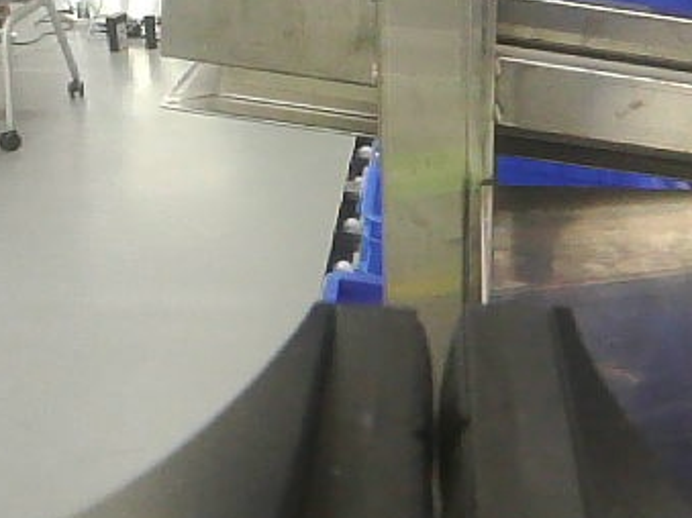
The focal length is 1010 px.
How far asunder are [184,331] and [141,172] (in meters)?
0.71

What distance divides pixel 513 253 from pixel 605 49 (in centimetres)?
16.7

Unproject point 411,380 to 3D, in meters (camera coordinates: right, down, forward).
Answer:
(0.006, 0.012, 0.101)

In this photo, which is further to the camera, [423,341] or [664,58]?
[664,58]

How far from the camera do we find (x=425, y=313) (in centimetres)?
55.7

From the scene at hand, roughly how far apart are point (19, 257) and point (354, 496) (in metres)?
2.10

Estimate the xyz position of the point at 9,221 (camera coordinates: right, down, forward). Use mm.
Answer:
(-731, -87, 2244)

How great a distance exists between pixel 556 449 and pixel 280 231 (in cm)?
217.8

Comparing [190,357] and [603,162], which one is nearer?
[603,162]

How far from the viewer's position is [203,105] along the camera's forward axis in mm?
607

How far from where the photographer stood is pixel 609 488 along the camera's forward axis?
82mm

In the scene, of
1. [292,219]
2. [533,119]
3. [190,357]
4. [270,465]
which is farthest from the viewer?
[292,219]

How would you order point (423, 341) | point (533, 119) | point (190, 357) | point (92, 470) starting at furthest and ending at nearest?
point (190, 357)
point (92, 470)
point (533, 119)
point (423, 341)

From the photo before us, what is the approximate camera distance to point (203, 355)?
1.84m

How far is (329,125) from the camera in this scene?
59.6 centimetres

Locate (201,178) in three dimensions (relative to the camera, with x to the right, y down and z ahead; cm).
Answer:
(-36.2, -20.3, 252.1)

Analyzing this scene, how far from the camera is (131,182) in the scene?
2.44 m

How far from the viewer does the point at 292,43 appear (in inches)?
22.78

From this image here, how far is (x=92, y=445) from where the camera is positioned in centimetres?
160.3

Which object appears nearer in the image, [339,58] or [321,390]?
[321,390]

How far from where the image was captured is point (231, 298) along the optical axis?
2.02 m

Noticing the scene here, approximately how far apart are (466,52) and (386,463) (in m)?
0.45

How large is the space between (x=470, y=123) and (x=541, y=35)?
0.258 ft
